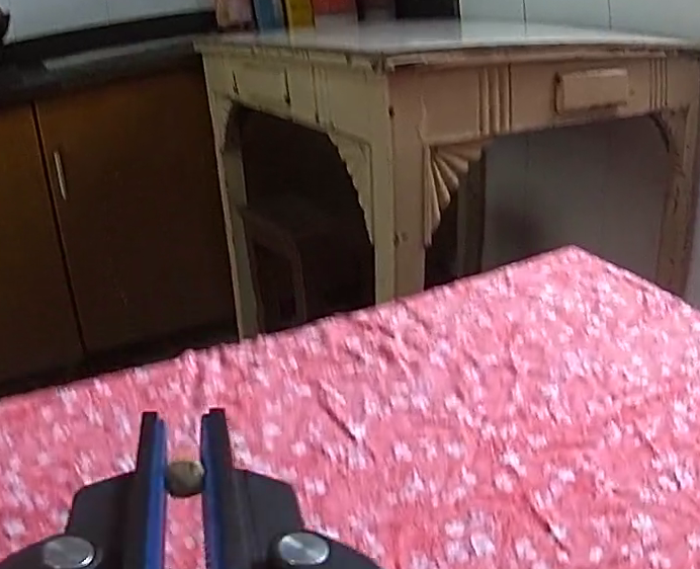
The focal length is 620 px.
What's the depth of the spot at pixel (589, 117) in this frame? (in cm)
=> 84
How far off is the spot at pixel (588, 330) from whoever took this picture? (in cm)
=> 46
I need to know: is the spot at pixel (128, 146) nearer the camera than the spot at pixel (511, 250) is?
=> Yes.
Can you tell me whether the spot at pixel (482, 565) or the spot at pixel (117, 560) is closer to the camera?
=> spot at pixel (117, 560)
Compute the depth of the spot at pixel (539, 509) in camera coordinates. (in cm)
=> 29
